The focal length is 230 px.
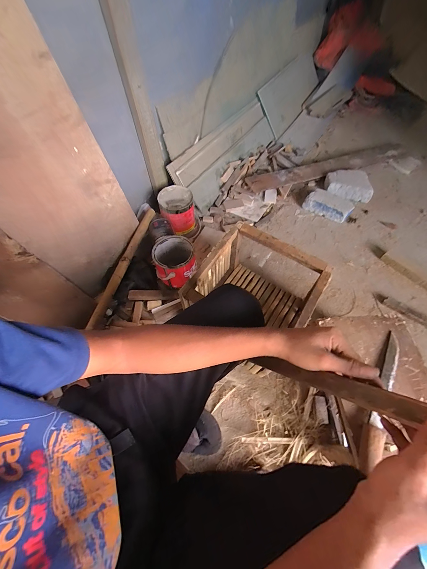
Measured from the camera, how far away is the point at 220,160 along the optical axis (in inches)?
47.06

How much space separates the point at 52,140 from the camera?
0.610 metres

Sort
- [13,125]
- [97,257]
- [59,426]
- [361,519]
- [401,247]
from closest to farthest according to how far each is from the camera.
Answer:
[361,519]
[59,426]
[13,125]
[97,257]
[401,247]

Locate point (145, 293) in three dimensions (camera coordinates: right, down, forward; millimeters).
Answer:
(-261, 33, 864)

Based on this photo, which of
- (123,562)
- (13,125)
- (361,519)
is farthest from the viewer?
(13,125)

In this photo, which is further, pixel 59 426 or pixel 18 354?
pixel 59 426

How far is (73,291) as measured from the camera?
2.527 ft

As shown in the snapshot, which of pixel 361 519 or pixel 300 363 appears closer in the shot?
pixel 361 519

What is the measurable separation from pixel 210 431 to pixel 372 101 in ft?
7.868

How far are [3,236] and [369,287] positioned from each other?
120.2 cm

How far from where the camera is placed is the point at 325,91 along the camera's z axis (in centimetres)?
180.9

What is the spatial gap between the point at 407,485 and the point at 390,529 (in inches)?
1.65

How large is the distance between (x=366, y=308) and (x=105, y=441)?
2.971ft

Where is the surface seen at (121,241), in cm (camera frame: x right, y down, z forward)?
(-37.4, -17.5, 91.4)

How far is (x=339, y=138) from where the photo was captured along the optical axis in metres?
1.553

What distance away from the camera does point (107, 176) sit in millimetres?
772

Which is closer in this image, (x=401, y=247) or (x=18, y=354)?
(x=18, y=354)

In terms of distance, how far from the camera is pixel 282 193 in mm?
1188

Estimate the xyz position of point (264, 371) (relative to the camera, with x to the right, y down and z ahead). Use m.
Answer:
(0.145, 0.248, 0.639)

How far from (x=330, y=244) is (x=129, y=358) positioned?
38.76 inches

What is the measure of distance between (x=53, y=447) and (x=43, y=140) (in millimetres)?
704

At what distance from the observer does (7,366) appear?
219 mm

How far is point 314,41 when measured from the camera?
1747 mm
